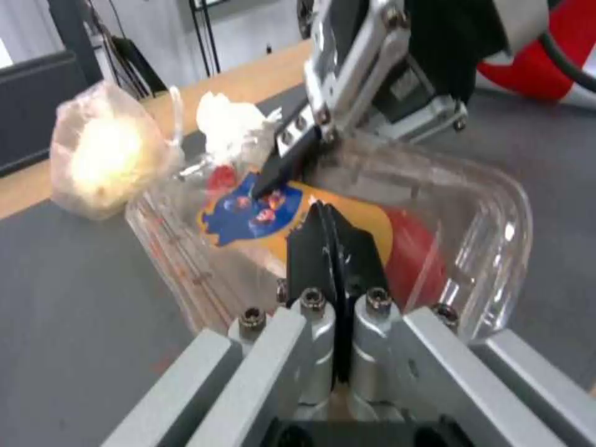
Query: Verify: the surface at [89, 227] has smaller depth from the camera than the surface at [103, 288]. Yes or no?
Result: no
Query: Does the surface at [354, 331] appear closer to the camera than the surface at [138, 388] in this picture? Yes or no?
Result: yes
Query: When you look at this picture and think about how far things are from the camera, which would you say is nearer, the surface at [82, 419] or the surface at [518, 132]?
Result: The surface at [82, 419], it seems.
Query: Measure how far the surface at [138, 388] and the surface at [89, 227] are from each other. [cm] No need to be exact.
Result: I'd say 17 cm.
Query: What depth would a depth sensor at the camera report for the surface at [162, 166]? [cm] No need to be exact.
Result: Depth: 27 cm.
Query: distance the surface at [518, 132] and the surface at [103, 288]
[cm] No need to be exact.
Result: That's roughly 32 cm.
